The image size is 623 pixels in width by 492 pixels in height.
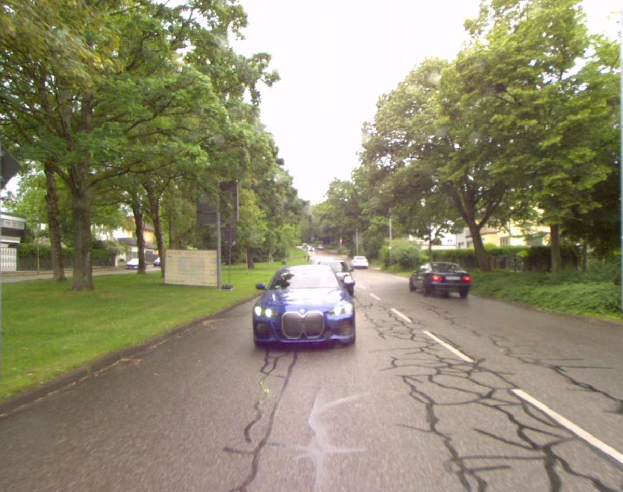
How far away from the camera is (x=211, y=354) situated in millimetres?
8749

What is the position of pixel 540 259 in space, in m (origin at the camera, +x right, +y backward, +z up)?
(12.50, -25.59, -0.76)

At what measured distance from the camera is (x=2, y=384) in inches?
246

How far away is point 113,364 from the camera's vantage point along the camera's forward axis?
769cm

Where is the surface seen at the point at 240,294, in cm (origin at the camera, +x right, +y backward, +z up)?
(-304, -2023, -210)

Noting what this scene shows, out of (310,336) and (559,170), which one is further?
(559,170)

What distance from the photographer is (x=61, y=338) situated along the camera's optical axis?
988 cm

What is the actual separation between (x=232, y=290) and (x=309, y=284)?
11.2 m

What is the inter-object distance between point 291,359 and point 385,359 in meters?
1.59

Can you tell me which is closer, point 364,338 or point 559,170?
point 364,338

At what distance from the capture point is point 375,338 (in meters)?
9.74

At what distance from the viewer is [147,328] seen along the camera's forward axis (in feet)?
36.8

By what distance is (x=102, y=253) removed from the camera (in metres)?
60.0

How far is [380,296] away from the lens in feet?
62.4

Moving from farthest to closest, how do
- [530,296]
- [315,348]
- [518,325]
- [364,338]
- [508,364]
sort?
[530,296], [518,325], [364,338], [315,348], [508,364]

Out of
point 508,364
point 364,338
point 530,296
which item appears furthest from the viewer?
point 530,296

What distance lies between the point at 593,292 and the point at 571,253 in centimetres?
1038

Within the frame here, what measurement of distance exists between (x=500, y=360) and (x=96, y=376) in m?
6.25

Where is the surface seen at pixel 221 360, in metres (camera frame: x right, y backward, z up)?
(-1.56, -8.17, -1.99)

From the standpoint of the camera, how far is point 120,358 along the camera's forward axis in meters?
8.15

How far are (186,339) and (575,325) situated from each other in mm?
9170

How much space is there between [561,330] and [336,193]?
5564 cm

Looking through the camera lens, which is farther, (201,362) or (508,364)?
(201,362)
